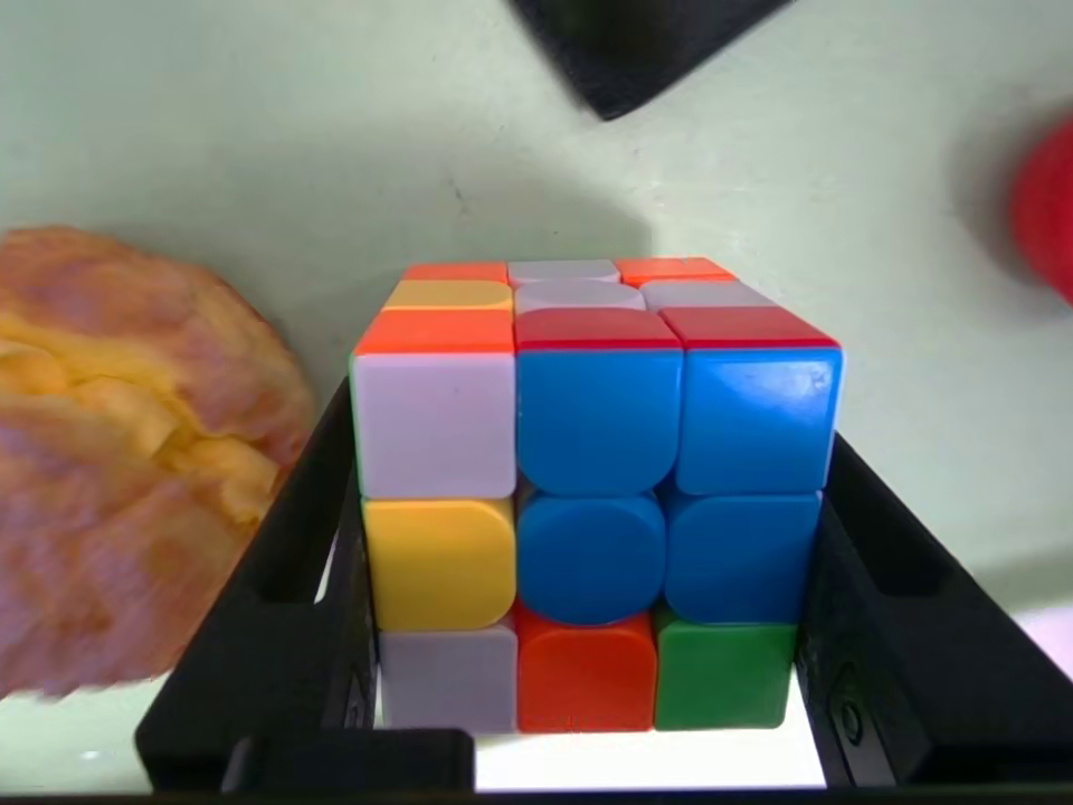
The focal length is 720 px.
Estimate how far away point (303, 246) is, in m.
0.14
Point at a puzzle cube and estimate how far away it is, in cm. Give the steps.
Position in the image: (590, 538)
Opposite edges: (517, 558), (665, 559)
Size in pixels = √((665 − 517)² + (559 − 558)²) = 148 px
Actual size ≈ 2.0 cm
Distance = focal length × actual size ÷ size in pixels = 720 × 2.0 ÷ 148 = 9.7 cm
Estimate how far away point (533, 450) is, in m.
0.09
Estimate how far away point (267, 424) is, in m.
0.12
